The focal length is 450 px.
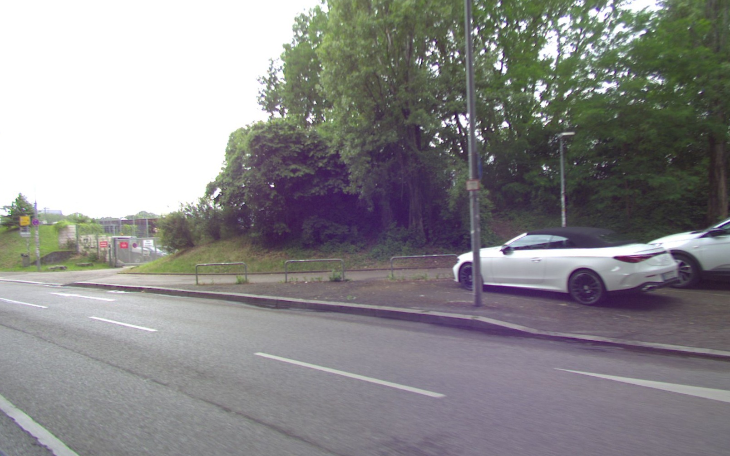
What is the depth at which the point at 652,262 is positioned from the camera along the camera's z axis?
26.2 feet

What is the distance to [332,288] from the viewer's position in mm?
12657

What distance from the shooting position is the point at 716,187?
16.9 meters

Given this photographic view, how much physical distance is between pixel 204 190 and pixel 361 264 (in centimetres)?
876

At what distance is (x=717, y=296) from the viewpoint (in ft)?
28.1

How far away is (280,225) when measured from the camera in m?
19.5

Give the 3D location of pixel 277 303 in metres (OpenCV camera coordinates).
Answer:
(-2.19, 1.85, 11.32)

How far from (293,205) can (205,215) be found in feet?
16.5

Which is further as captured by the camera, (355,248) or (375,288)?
(355,248)

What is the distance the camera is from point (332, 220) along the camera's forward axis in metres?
20.3

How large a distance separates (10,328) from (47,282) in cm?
1560

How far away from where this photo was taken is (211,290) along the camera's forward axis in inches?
569

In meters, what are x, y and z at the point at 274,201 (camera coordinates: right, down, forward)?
(-3.80, -1.10, 19.06)

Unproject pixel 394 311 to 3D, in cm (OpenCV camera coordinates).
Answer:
(57, 158, 888)

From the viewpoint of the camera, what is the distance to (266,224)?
69.8 feet

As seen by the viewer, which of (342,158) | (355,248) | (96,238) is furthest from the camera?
(96,238)

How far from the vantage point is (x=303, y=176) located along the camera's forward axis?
1878 centimetres

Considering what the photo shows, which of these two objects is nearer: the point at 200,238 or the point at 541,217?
the point at 541,217

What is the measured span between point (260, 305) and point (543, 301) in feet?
22.5

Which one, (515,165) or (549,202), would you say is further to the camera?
(515,165)

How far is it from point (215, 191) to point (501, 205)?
13249 millimetres

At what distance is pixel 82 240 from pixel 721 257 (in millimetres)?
37263

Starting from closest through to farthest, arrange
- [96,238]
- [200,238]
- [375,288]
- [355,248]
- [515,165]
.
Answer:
1. [375,288]
2. [355,248]
3. [515,165]
4. [200,238]
5. [96,238]
